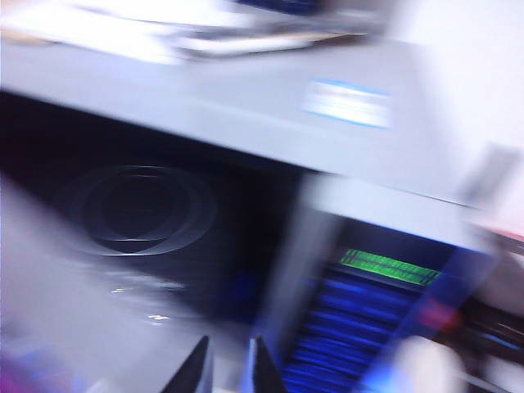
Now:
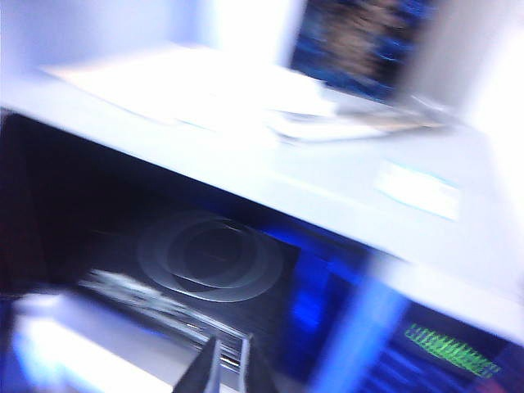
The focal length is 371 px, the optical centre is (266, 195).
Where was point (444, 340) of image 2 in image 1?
[378, 255]
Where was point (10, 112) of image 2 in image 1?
out of view
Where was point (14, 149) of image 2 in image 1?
out of view
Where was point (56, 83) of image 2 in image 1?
out of view
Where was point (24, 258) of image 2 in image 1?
out of view
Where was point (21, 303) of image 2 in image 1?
out of view
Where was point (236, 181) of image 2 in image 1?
[129, 107]
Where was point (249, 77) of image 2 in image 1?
out of view
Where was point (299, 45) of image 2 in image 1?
out of view
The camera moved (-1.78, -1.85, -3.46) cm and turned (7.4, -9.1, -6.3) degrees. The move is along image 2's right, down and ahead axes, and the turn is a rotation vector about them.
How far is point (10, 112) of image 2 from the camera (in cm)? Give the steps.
In image 1: out of view, so can't triangulate
Estimated depth ~ 30.8 cm
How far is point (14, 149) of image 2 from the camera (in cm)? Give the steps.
In image 1: out of view, so can't triangulate
Estimated depth ~ 34.4 cm
